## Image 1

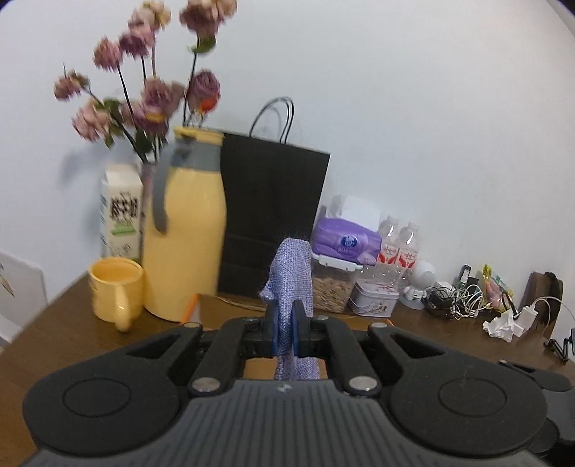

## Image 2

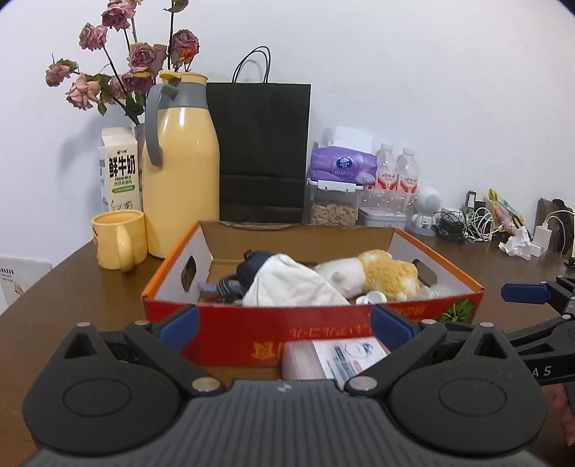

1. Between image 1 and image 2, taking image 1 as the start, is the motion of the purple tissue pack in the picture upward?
yes
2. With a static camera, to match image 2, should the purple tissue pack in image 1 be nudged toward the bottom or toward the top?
toward the top
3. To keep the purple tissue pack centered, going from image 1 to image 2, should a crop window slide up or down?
up
